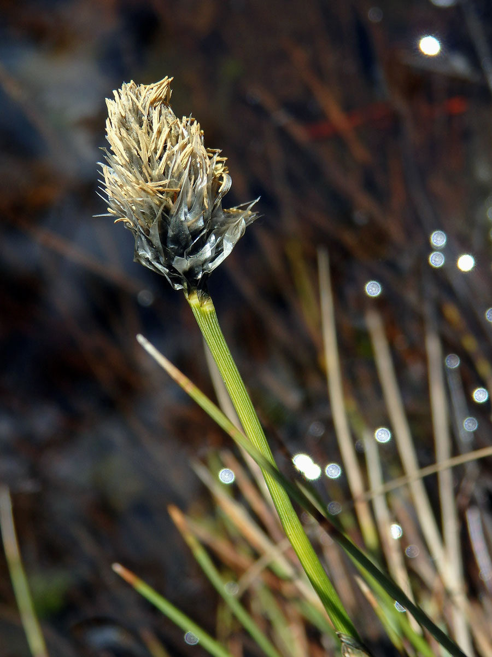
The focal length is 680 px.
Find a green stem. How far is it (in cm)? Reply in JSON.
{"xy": [260, 442], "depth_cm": 6.3}
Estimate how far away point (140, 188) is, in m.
0.063
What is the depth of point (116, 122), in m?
0.062
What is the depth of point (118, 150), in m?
0.062
